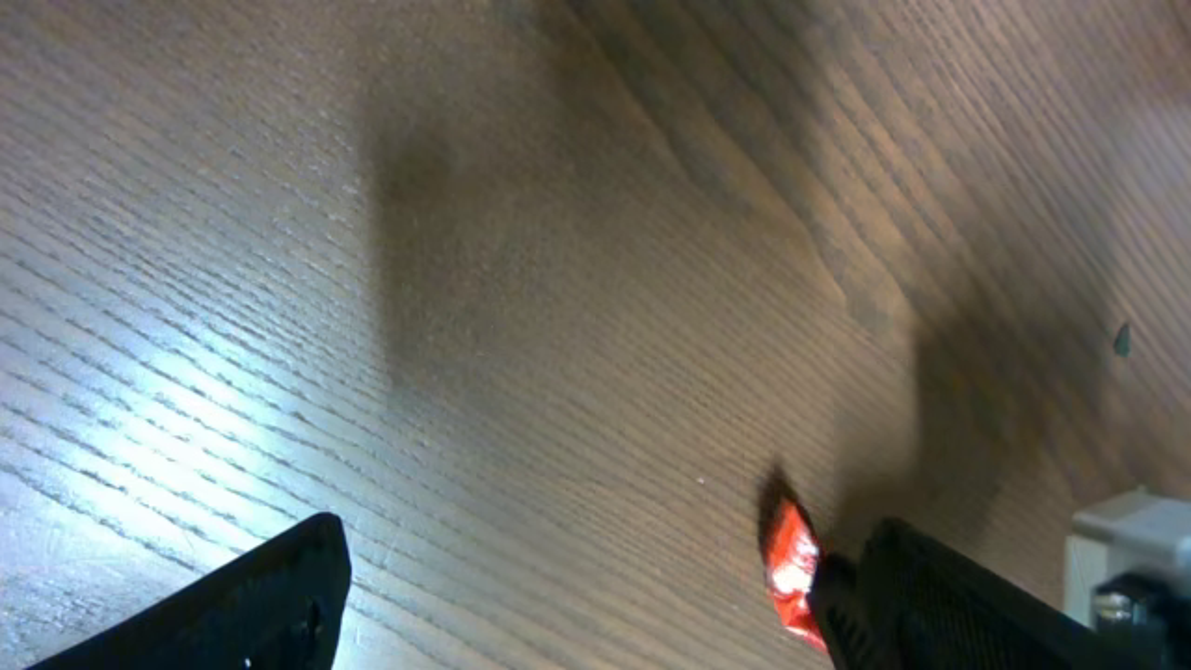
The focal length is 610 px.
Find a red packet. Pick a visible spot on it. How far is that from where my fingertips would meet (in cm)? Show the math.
Where the fingertips would meet: pixel (593, 550), depth ≈ 9.5 cm
Red packet: pixel (791, 549), depth ≈ 23.9 cm
Ahead = object depth - fingertip depth = 23.9 - 9.5 = 14.4 cm
Right of the fingertips ≈ 7.7 cm
Down from the fingertips ≈ 5.1 cm
Straight-line distance = √(ahead² + right² + down²) = √(14.4² + 7.7² + 5.1²) = 17.1 cm
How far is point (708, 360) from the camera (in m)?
0.214
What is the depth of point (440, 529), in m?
0.193
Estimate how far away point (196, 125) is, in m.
0.153
